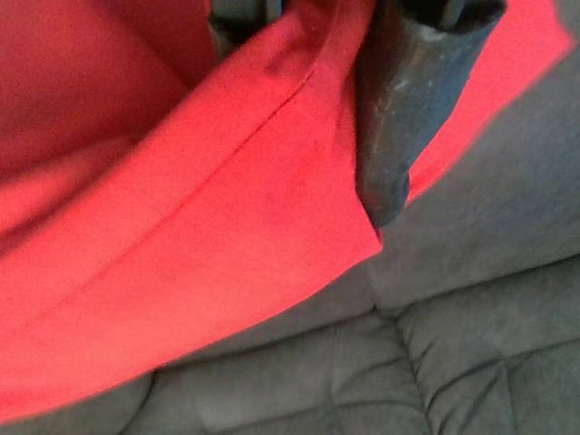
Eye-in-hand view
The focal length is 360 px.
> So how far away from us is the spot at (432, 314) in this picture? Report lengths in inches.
24.5
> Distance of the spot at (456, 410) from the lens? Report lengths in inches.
22.2
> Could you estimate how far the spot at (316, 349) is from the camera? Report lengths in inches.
25.3
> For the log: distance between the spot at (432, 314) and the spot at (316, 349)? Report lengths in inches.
8.4
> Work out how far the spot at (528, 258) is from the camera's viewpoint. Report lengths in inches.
22.2
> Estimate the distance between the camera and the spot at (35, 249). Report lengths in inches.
2.5
